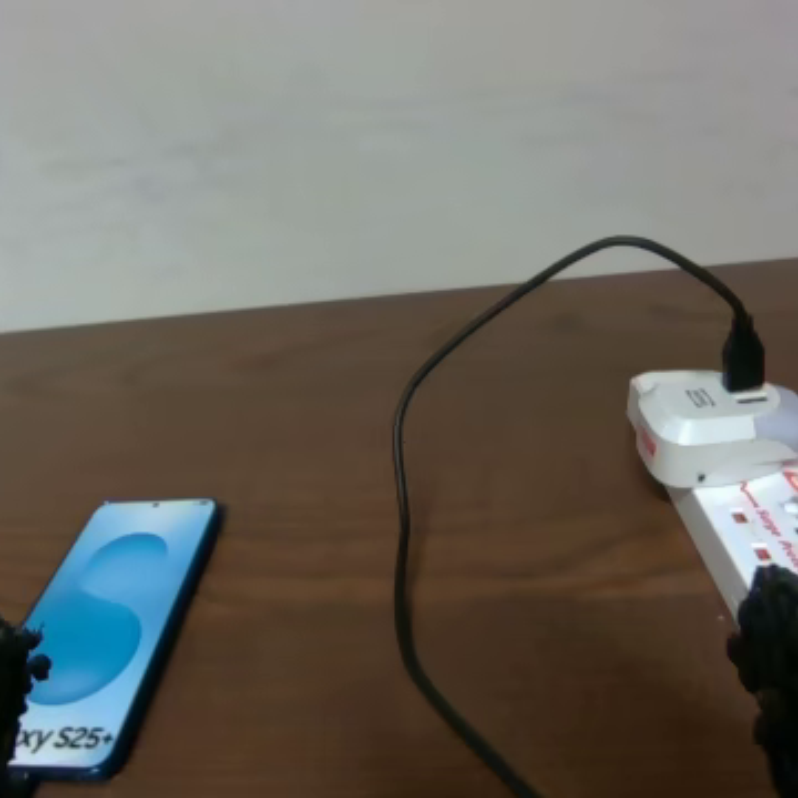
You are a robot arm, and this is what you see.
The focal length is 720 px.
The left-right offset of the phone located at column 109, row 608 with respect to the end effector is 11.3 centimetres left.
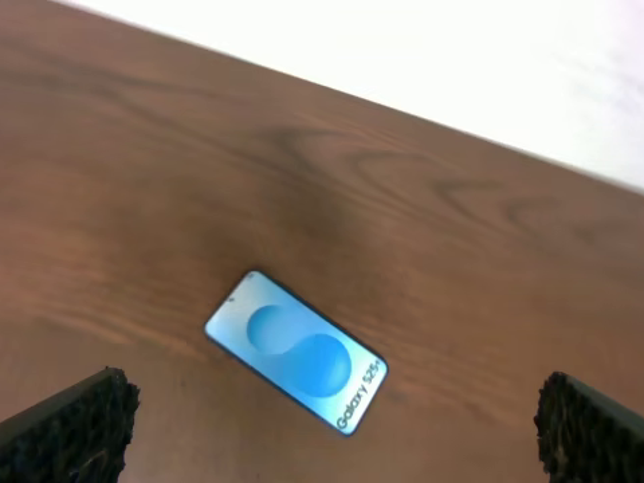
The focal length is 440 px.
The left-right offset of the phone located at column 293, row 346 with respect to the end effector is 4.1 centimetres left.
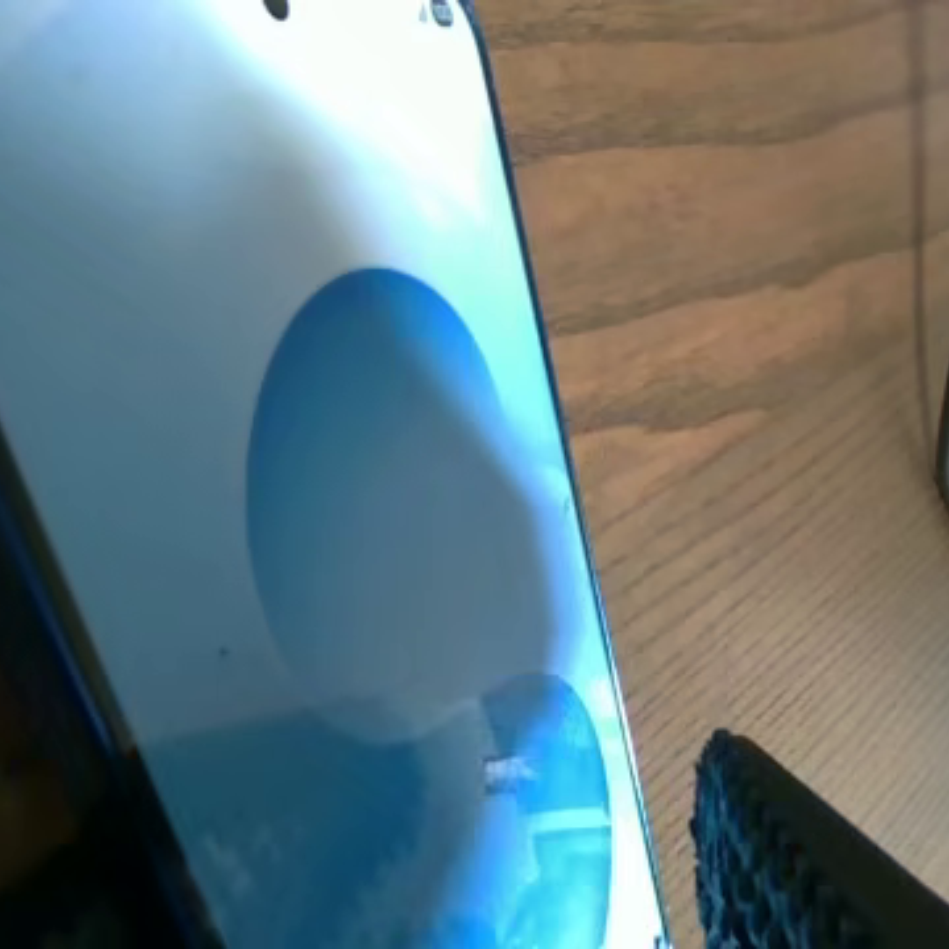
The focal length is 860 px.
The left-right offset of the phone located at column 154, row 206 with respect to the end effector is 2.8 centimetres left.
